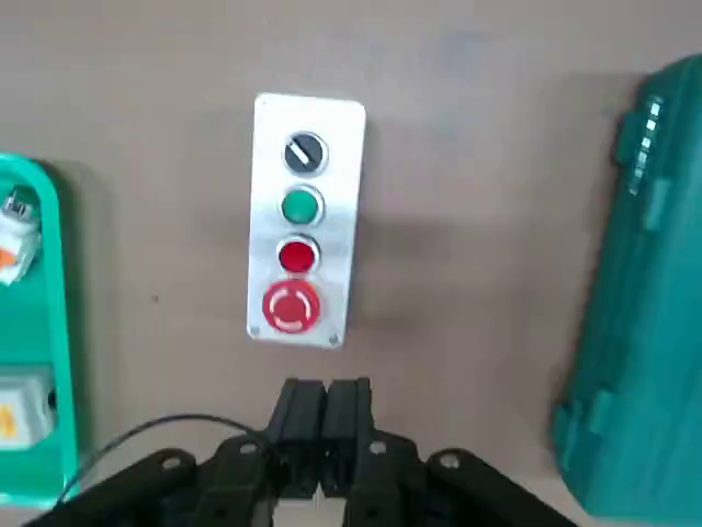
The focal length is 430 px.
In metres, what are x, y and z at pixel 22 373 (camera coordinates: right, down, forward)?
(-0.298, 0.095, 0.378)

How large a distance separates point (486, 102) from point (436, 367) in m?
0.23

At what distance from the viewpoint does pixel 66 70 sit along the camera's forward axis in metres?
0.33

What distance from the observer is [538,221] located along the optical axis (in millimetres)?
343

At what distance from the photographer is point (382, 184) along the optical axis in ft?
1.12

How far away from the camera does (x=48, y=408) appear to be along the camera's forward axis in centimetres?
38.5

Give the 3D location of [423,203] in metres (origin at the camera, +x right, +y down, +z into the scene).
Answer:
(0.056, -0.052, 0.344)

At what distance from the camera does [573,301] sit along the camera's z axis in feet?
1.18

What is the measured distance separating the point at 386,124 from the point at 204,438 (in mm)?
338

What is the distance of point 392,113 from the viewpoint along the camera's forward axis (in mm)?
327

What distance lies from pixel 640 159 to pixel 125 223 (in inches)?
15.87

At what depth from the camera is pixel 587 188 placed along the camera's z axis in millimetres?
334

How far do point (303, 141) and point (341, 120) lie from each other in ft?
0.09

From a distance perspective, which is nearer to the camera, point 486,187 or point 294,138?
point 294,138

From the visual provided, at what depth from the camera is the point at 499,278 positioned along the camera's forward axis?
357 mm

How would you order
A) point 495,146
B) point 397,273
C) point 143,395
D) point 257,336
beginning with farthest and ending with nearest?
point 143,395, point 397,273, point 495,146, point 257,336

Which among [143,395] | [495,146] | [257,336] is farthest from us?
[143,395]

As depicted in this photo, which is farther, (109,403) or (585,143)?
(109,403)

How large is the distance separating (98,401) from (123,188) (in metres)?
0.21

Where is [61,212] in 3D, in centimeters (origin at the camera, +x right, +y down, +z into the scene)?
(-25.2, -4.8, 36.2)

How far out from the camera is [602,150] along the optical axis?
327 millimetres

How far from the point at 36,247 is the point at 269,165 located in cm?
23.7

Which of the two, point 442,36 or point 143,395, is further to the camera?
point 143,395
